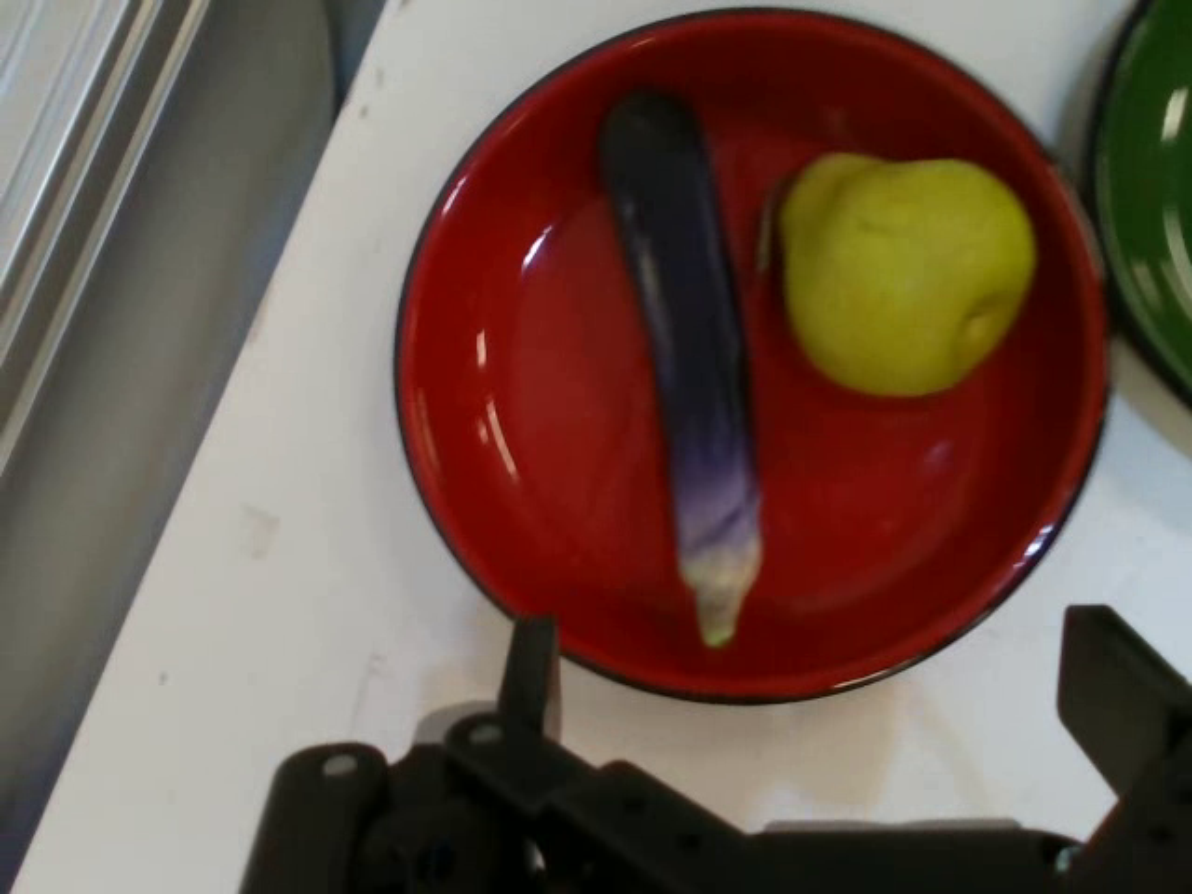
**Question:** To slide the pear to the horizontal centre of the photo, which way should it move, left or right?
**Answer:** left

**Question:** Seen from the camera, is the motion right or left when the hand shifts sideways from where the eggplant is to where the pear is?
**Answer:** right

